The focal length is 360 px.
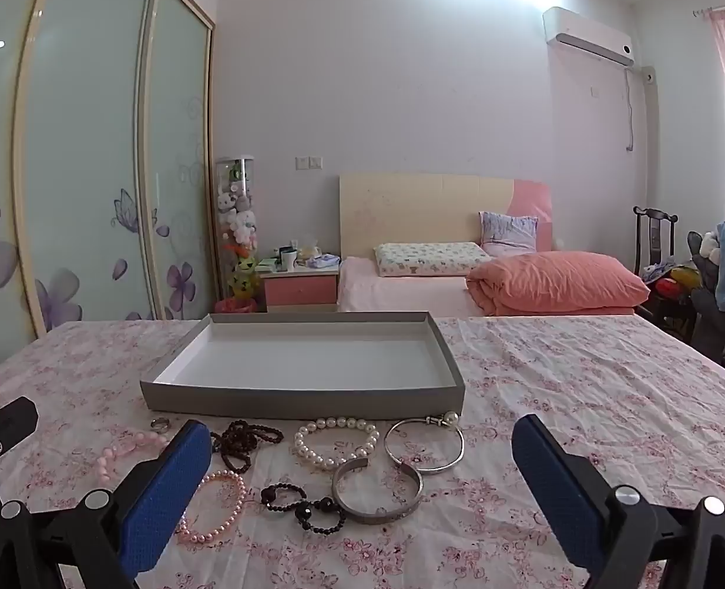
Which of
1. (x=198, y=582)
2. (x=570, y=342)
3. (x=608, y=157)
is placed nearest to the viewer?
(x=198, y=582)

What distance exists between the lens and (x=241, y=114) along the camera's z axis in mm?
2140

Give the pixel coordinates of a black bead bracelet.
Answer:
(305, 505)

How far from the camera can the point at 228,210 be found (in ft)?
6.939

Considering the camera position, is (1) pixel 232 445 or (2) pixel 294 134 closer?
(1) pixel 232 445

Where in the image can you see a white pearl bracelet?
[337, 441]

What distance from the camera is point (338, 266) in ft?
7.145

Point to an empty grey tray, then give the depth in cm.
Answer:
[305, 400], 31.1 cm

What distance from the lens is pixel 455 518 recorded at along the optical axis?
205 mm

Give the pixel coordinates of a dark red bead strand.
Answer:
(243, 441)

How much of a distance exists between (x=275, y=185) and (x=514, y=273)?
5.444 ft

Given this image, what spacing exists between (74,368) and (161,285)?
4.526ft

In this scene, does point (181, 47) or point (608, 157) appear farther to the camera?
point (608, 157)

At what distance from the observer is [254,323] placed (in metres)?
0.510

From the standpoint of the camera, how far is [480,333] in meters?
0.513

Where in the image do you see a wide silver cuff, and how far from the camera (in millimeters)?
(378,491), 236 millimeters

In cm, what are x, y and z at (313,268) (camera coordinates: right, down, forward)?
(-29.1, -15.6, 214.3)

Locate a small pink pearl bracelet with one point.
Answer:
(214,508)

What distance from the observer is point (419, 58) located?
6.800 feet

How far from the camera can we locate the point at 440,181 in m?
2.255

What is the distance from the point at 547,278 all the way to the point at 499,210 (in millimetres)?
1214

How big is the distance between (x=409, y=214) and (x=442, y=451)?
6.987 ft

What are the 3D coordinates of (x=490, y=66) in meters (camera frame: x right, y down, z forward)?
(0.895, -1.628, 2.083)
